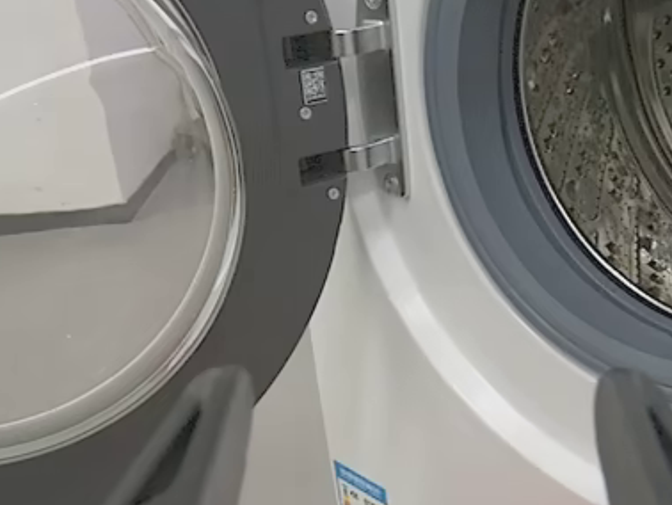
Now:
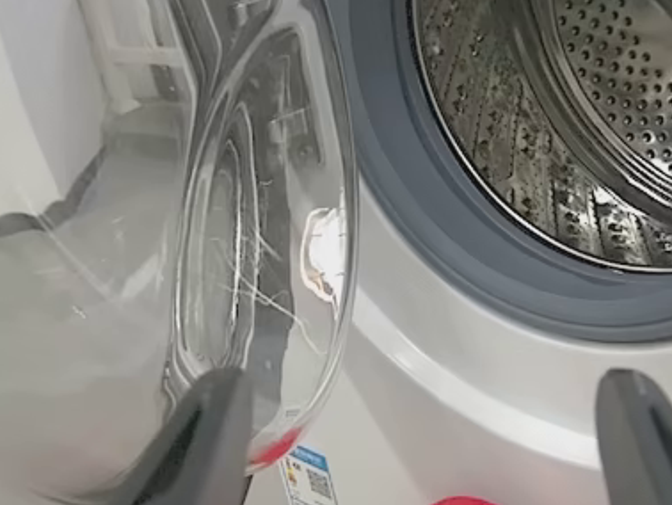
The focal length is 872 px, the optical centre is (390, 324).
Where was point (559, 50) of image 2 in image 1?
[654, 93]
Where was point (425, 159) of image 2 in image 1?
[519, 200]
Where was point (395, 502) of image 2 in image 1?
out of view
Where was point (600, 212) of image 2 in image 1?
out of view
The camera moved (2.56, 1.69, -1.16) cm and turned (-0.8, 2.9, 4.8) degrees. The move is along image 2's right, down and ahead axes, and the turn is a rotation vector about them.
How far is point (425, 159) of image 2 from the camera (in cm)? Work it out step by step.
Match in image 1: (519, 200)
Lens distortion: small
Corrected for the turn = (519, 200) rotated by (0.8, -2.9, -4.8) degrees = (463, 180)
Shift in x = 463 - 425 = 38 px
Pixels from centre = 463 - 390 = 73 px
Depth = (focal length * move right - pixels from centre * move ahead) / shift = (872 * 2.56 - 73 * (-1.16)) / 38 = (2232.32 - (-84.68)) / 38 = 2317 / 38 = 61.0 cm
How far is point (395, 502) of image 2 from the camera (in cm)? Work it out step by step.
Match in image 1: out of view, so can't triangulate
Depth by eye: about 70.4 cm
